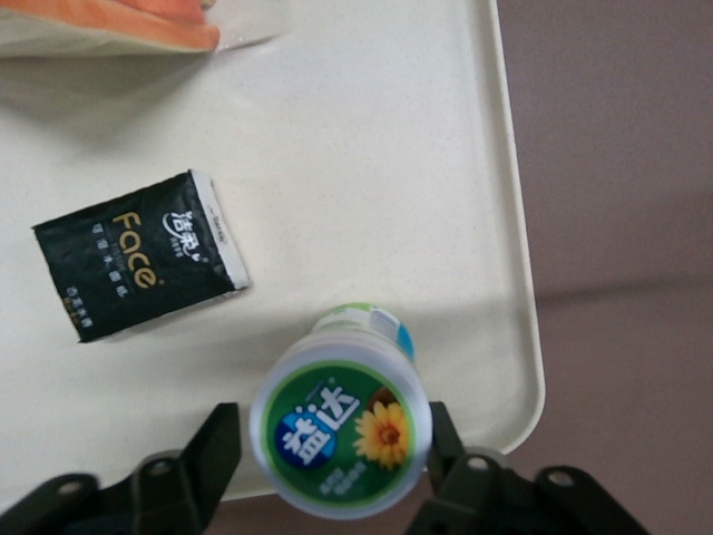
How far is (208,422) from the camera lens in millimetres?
129

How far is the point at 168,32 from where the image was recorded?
16.3 cm

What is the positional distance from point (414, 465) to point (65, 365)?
18.3 cm

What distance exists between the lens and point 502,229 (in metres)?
0.202

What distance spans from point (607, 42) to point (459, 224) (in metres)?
0.107

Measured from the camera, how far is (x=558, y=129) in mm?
199

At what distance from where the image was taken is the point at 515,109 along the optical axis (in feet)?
0.652

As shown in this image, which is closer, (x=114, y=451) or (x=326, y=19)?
(x=326, y=19)

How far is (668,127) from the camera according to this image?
0.199 metres

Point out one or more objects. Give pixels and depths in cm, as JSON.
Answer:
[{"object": "tissue pack", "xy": [139, 256], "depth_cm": 17.6}, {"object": "round green-and-white lid", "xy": [338, 431], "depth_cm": 13.0}]

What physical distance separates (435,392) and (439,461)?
9.3cm

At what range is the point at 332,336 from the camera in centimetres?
13.4

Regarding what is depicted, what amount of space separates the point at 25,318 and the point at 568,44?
290 mm

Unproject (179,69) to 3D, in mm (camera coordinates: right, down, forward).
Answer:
(-83, -91, 196)

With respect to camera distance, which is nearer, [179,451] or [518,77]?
[179,451]

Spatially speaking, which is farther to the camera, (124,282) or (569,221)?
(569,221)

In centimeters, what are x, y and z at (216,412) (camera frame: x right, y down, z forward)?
(-4.6, 4.6, 13.6)

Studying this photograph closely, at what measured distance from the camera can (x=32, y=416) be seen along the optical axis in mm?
214
